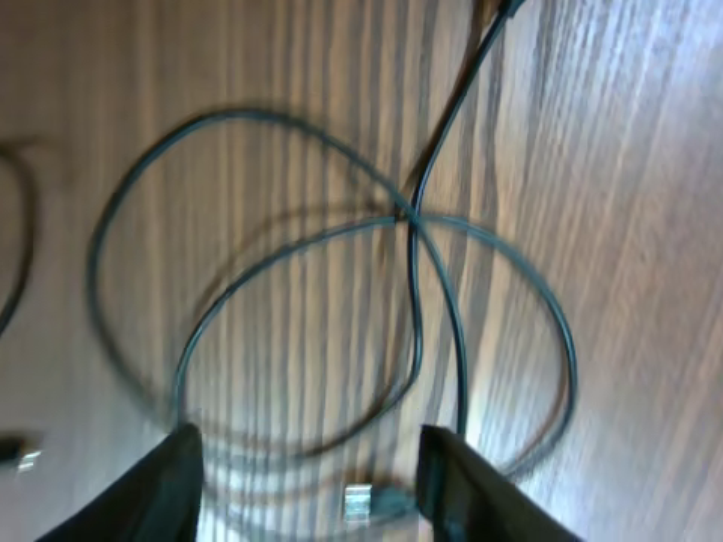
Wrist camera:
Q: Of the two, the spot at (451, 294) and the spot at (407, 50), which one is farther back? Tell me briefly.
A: Farther: the spot at (451, 294)
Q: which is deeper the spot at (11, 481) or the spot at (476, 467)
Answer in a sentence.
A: The spot at (11, 481), it's more distant.
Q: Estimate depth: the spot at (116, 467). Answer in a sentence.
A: The spot at (116, 467) sits about 0.213 m away.
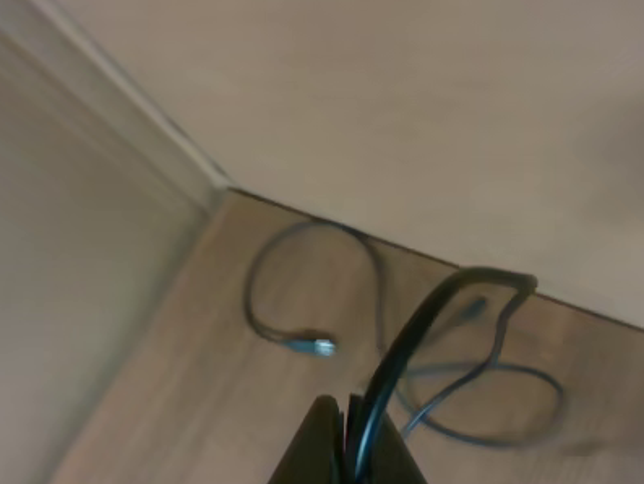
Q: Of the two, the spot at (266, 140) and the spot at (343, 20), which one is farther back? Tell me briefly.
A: Farther: the spot at (266, 140)
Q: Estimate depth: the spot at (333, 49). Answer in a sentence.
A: The spot at (333, 49) sits about 0.262 m away.
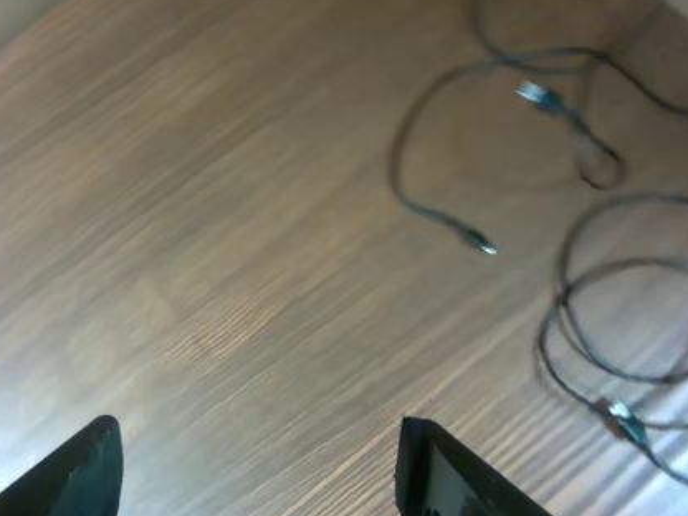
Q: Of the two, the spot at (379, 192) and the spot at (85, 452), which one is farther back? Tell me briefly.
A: Farther: the spot at (379, 192)
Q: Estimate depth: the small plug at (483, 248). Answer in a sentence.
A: The small plug at (483, 248) sits about 0.449 m away.
